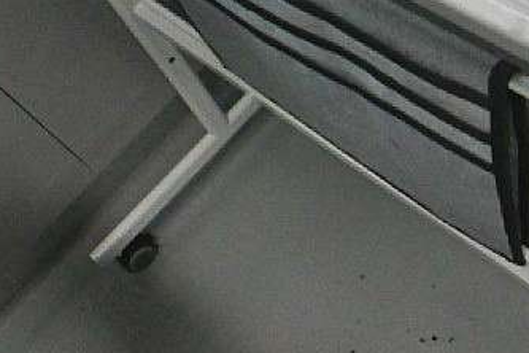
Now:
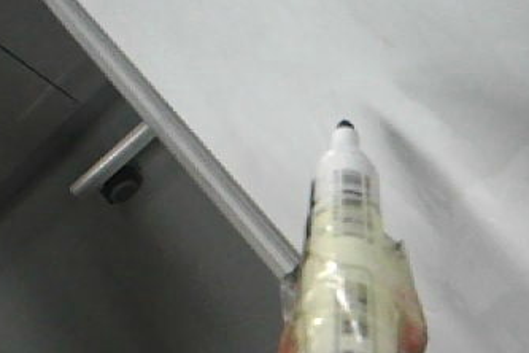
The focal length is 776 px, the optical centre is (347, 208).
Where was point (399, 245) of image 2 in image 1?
out of view
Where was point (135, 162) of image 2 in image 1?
[150, 232]
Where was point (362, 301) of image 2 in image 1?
out of view
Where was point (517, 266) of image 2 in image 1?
out of view
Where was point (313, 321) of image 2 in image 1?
out of view
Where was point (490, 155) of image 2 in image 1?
out of view
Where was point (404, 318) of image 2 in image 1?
out of view
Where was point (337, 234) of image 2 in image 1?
out of view
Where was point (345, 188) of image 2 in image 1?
out of view
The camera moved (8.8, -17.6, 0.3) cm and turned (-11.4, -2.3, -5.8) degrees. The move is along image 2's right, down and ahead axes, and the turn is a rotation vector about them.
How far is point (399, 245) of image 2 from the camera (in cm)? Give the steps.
Same point in image 1: out of view, so can't triangulate
Depth by eye ≈ 14.8 cm
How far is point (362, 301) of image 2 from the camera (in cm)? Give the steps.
Same point in image 1: out of view, so can't triangulate
Depth by eye ≈ 12.3 cm
